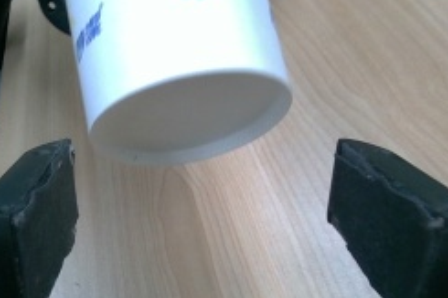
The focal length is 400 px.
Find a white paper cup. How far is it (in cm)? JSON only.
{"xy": [187, 86], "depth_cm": 8.8}
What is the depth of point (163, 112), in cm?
9.7
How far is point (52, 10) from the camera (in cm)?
12.7
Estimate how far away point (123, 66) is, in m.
0.089
